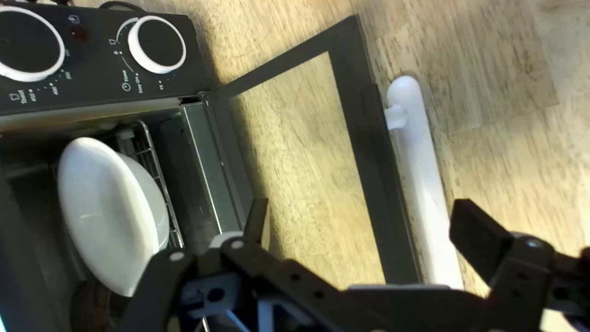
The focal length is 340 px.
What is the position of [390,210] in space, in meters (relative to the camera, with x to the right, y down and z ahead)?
(0.056, 0.025, 0.204)

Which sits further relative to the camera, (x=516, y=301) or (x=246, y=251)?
(x=246, y=251)

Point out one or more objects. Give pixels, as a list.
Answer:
- wire rack (156,166)

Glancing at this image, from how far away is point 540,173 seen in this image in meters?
0.207

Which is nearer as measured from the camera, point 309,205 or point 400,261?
point 400,261

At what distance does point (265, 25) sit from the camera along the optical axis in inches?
11.50

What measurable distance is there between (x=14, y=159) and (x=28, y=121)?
0.165 m

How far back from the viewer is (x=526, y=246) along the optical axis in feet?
0.371

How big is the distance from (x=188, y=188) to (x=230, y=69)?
0.135 meters

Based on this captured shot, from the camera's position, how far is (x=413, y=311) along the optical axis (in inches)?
3.41

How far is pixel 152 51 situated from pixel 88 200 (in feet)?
0.502

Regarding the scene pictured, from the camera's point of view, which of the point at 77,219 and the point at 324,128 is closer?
the point at 324,128

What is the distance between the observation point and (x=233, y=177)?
320 millimetres

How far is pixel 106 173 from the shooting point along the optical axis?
302 millimetres

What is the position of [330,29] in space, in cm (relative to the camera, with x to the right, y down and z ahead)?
(2.0, -8.2, 19.9)

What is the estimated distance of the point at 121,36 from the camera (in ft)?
0.865

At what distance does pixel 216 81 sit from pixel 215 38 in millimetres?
41

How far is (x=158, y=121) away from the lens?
351mm
